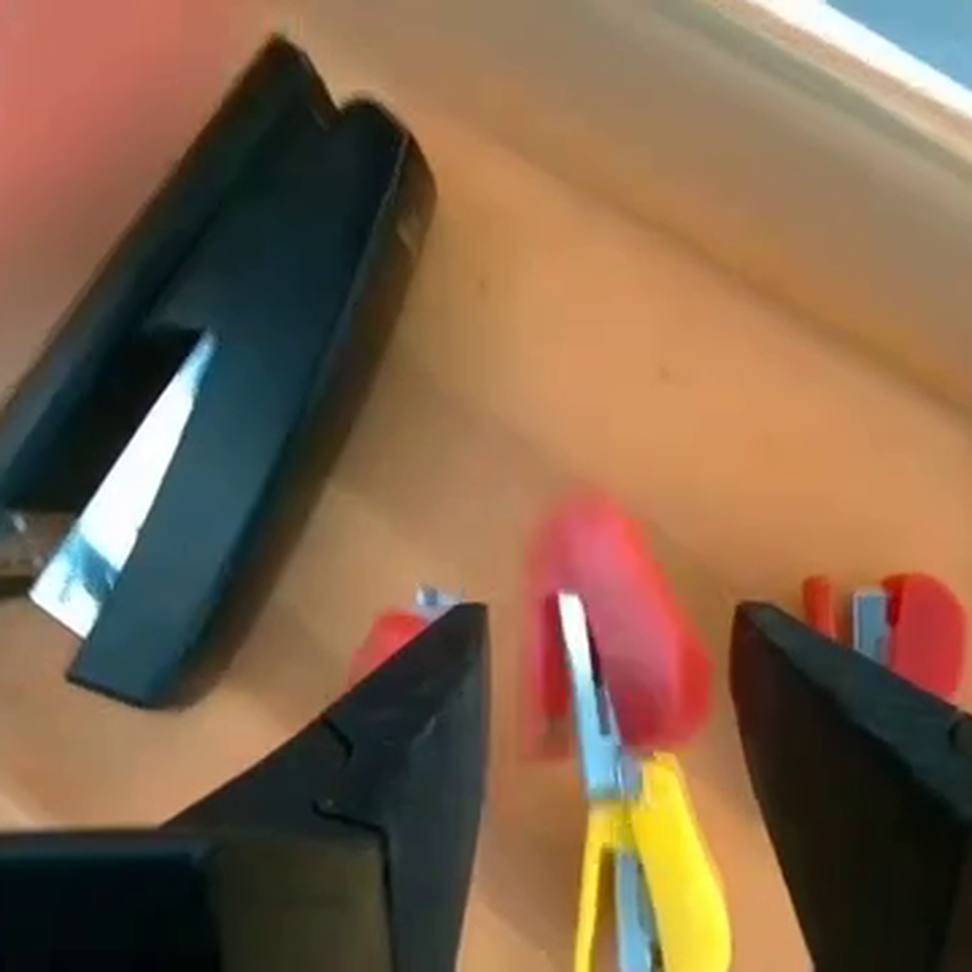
To point the jaws dead-on at the black stapler near x=187, y=487, how much should they move horizontally and vertically in the gripper frame? Answer in m. Answer in JSON. Use signs: + is right and up.
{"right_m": -0.071, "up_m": 0.003}
Distance of the black stapler near x=187, y=487 from the lens? Answer in m. Answer in JSON.
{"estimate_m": 0.150}
